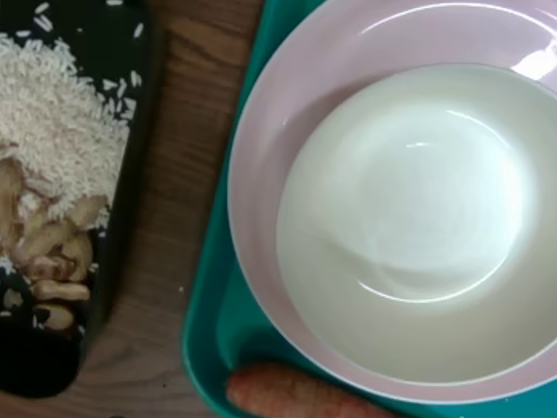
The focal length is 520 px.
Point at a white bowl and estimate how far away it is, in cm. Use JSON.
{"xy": [452, 212], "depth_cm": 22.6}
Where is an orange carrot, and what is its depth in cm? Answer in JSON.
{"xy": [330, 417], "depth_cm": 24.3}
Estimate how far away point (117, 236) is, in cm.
24.8
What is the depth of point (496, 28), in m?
0.20
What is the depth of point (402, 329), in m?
0.23
